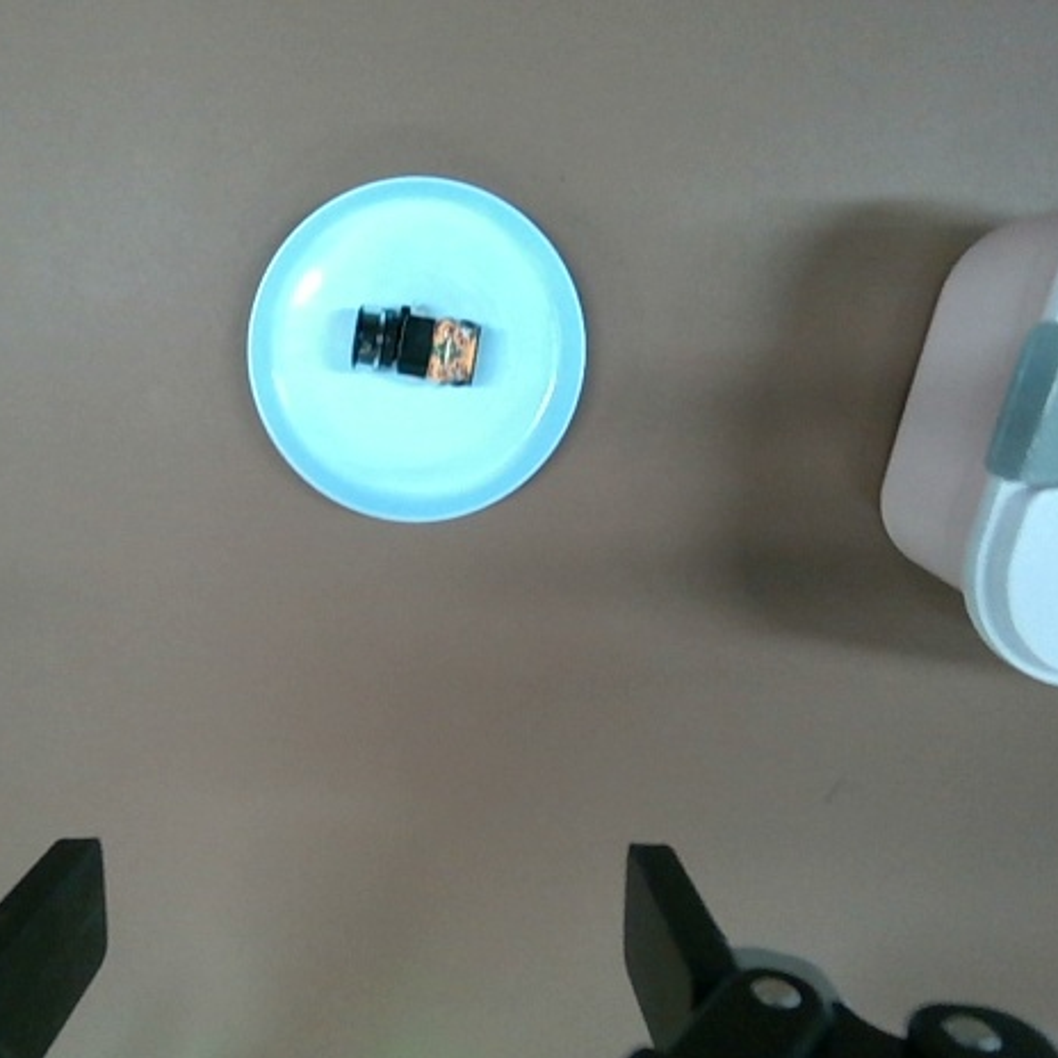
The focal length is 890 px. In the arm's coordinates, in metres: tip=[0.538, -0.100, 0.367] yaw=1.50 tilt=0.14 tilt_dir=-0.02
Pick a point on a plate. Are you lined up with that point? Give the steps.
Plate: pixel (418, 445)
Spot straight below the gripper: (397, 522)
Gap right in the picture ≈ 0.013 m
Gap up in the picture ≈ 0.043 m
Picture right, in the arm's axes = (cos(yaw), sin(yaw)) = (cos(1.50), sin(1.50)) = (0.071, 0.997)
Picture up, in the arm's axes = (-sin(yaw), cos(yaw)) = (-0.997, 0.071)
Move = gap right · picture right + gap up · picture up = 0.013 · (0.071, 0.997) + 0.043 · (-0.997, 0.071) = (-0.042, 0.016) m
Goal = tip + move = (0.538, -0.100) + (-0.042, 0.016) = (0.496, -0.084) m
Distance to move = √((-0.042)² + 0.016²) = 0.045 m
Lined up (within 0.02 m)? 0.045 ≥ 0.02, so no
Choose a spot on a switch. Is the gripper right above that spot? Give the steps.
Switch: pixel (418, 347)
Spot straight below the gripper: (397, 522)
Gap right in the picture ≈ 0.014 m
Gap up in the picture ≈ 0.098 m
Picture right, in the arm's axes = (cos(yaw), sin(yaw)) = (cos(1.50), sin(1.50)) = (0.071, 0.997)
Picture up, in the arm's axes = (-sin(yaw), cos(yaw)) = (-0.997, 0.071)
Move = gap right · picture right + gap up · picture up = 0.014 · (0.071, 0.997) + 0.098 · (-0.997, 0.071) = (-0.097, 0.021) m
Goal = tip + move = (0.538, -0.100) + (-0.097, 0.021) = (0.441, -0.079) m
Distance to move = √((-0.097)² + 0.021²) = 0.099 m
Lined up (within 0.02 m)? 0.099 ≥ 0.02, so no
